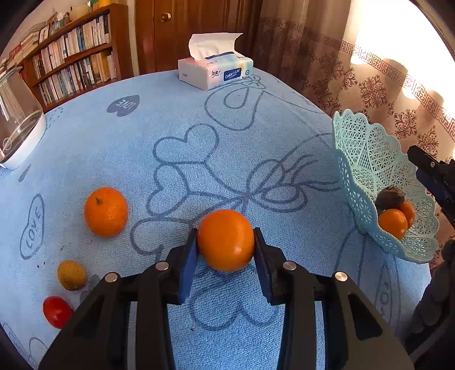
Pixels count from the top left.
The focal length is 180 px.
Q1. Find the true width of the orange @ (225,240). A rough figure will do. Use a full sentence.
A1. For the orange @ (225,240), the width is 4 cm.

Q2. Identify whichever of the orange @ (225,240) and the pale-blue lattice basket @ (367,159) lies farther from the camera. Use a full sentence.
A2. From the camera's viewpoint, the farther of the orange @ (225,240) and the pale-blue lattice basket @ (367,159) is the pale-blue lattice basket.

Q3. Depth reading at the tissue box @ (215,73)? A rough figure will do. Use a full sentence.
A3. From the look of it, the tissue box @ (215,73) is 25 cm from the camera.

